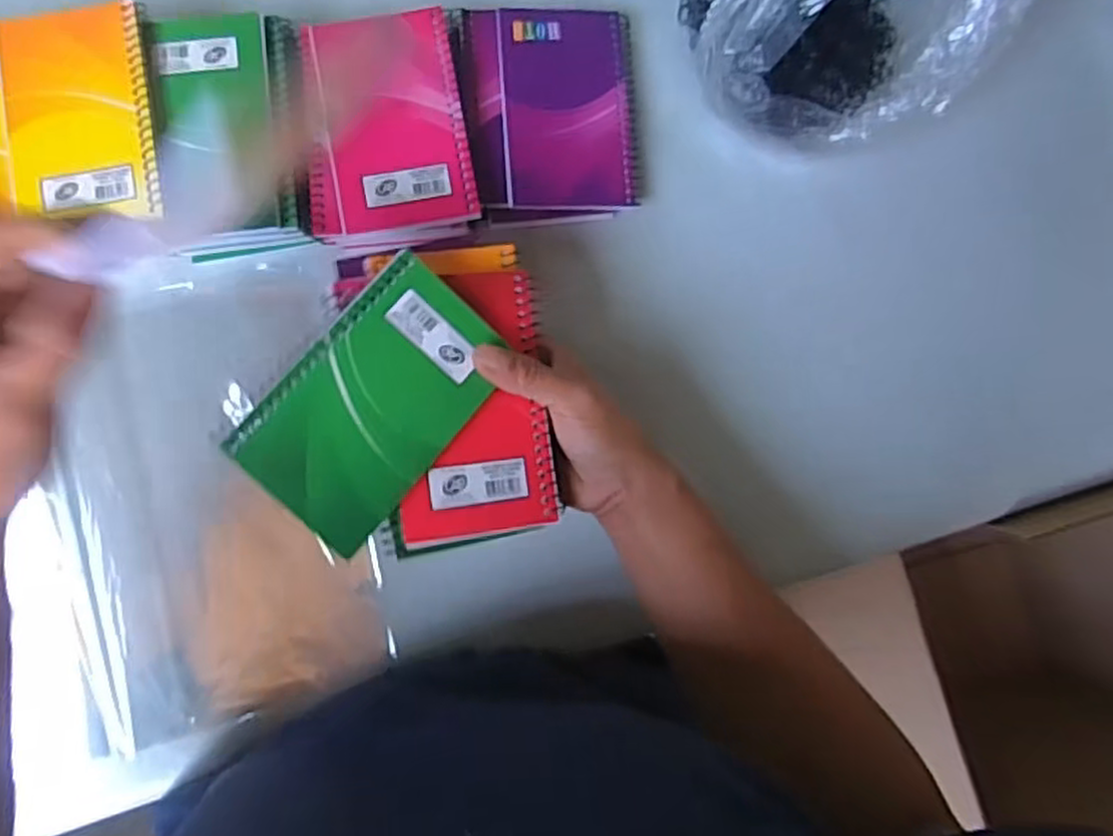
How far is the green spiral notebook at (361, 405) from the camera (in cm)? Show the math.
Opposite edges: (466, 302), (283, 506)
True size ≈ 13.1 cm
Apparent size = √((466 - 283)² + (506 - 302)²) = 274 px
Focal length ≈ 750 px
Depth = focal length · true size / apparent size = 750 · 13.1 / 274 = 35.9 cm
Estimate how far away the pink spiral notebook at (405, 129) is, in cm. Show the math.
Opposite edges: (391, 16), (390, 243)
True size ≈ 13.6 cm
Apparent size = √((391 - 390)² + (243 - 16)²) = 227 px
Depth = focal length · true size / apparent size = 750 · 13.6 / 227 = 44.9 cm
